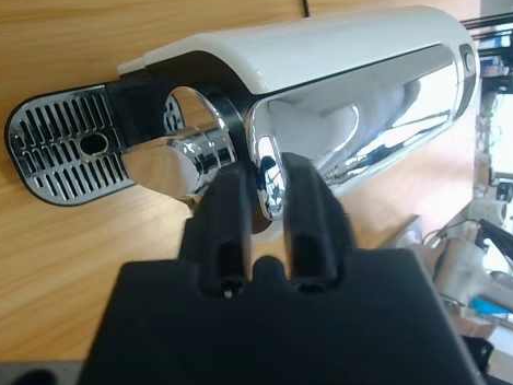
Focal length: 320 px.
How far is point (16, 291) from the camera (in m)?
0.258
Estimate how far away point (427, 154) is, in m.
0.687
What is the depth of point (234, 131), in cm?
13.7
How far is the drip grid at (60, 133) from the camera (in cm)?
23.3
